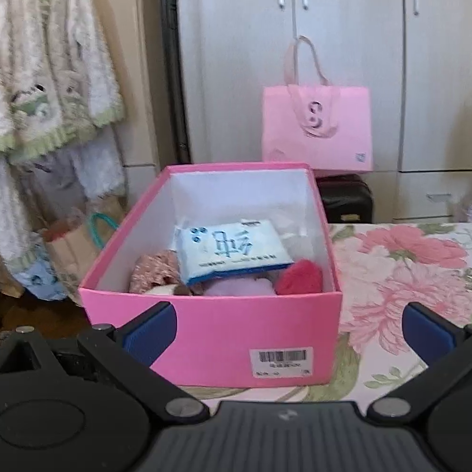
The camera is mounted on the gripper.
Against the white tissue pack, is the pink box at [219, 331] farther from or nearer to the camera? Reply farther or closer.
Answer: closer
Toward the white tissue pack, does the pink box at [219, 331] need to move up or down in the image?
Answer: up
